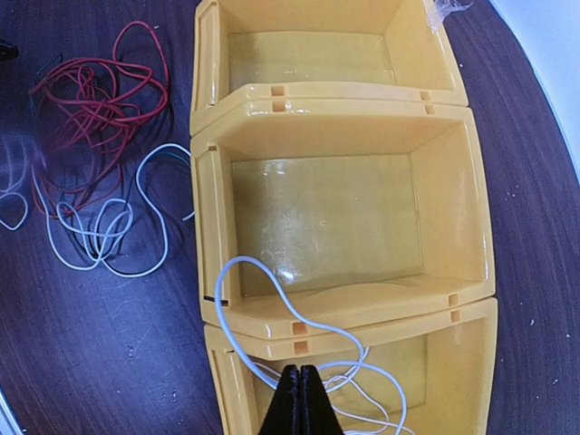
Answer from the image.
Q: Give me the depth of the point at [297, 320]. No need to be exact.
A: 14 centimeters
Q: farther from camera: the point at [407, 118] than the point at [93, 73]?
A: Nope
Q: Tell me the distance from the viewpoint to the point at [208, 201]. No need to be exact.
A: 18 centimeters
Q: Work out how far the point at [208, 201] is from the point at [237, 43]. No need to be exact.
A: 15 centimeters
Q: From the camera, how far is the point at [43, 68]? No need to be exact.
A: 21 centimeters
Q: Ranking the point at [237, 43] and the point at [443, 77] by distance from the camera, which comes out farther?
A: The point at [237, 43]
